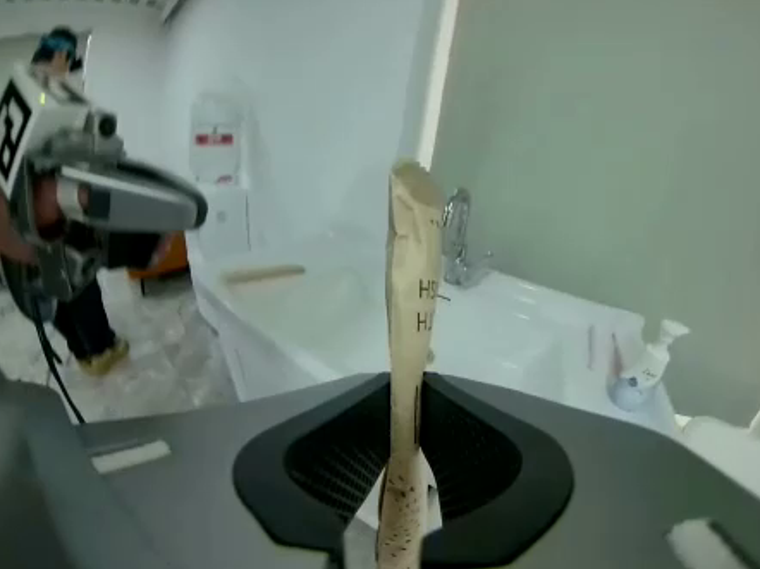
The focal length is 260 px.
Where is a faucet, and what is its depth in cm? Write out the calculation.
Position in the image: (465, 274)
Opposite edges: (466, 189), (466, 286)
Size in the image = 286 - 189 = 97 px
Real size ≈ 22.8 cm
Distance = focal length · real size / size in the image = 260 · 22.8 / 97 = 61.1 cm
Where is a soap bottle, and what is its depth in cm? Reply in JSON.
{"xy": [631, 391], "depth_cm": 31.9}
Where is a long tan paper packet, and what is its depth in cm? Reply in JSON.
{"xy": [415, 195], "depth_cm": 10.4}
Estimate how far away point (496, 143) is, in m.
0.74
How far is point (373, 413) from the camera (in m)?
0.09
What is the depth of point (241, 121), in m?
1.13
